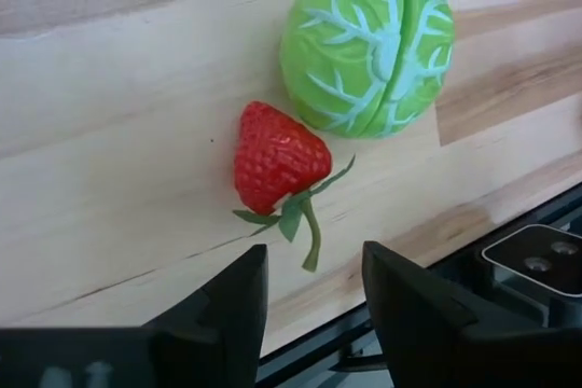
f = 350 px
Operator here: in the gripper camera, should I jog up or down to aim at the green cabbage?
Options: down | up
up
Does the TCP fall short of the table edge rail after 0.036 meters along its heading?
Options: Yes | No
Yes
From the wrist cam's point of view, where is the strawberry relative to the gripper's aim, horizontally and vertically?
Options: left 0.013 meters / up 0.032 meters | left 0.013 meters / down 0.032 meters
left 0.013 meters / up 0.032 meters
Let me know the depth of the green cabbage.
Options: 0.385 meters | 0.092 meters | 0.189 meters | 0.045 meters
0.092 meters
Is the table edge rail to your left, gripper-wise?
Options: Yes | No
No
